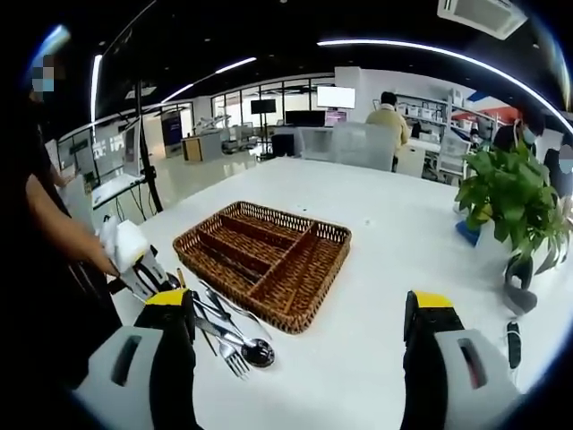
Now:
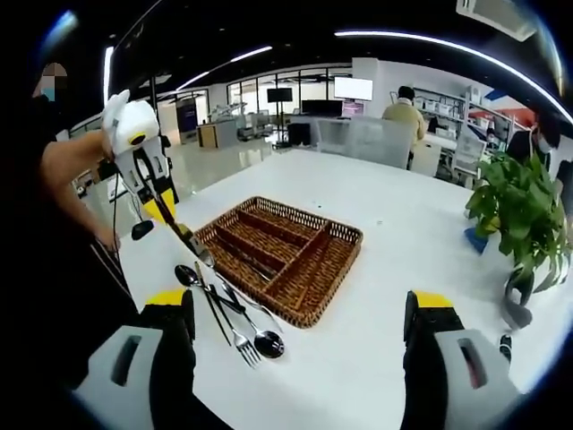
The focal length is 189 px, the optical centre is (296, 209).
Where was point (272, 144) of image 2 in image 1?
[256, 156]
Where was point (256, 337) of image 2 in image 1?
[243, 345]
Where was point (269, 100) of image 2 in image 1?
[253, 112]
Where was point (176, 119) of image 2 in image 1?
[162, 132]
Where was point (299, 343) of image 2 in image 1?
[290, 349]
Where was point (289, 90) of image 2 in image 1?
[273, 101]
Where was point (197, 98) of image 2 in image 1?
[182, 111]
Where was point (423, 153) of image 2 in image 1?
[407, 158]
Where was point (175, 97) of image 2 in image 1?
[160, 109]
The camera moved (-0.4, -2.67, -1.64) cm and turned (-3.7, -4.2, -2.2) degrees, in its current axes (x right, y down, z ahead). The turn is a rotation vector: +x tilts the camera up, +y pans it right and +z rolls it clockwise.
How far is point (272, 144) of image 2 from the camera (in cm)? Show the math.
In image 1: (256, 156)
Lens distortion: small
Corrected for the turn = (256, 156) rotated by (3.7, 4.2, 2.2) degrees = (272, 142)
Disparity in y = 142 - 144 = -2 px, too small to triangulate
Estimated depth ≈ 494.7 cm
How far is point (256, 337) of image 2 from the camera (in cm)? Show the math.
In image 1: (243, 345)
Lens distortion: too large to triangulate
Estimated depth ≈ 25.9 cm
